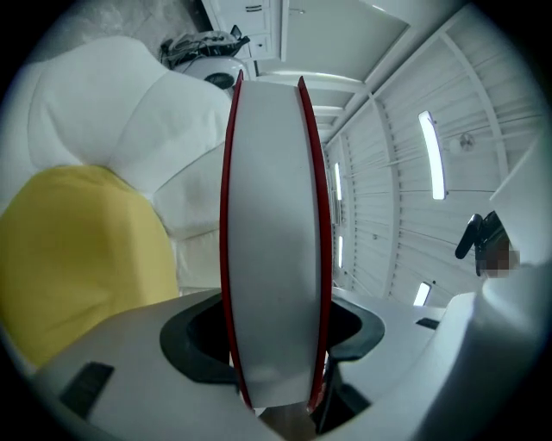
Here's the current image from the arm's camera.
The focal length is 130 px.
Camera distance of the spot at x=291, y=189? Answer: 2.8 inches.
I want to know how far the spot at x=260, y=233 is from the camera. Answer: 2.8 inches.
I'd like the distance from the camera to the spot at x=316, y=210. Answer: 2.9 inches.
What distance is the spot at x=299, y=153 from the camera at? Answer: 2.9 inches.
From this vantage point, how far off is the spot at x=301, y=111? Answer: 3.1 inches.
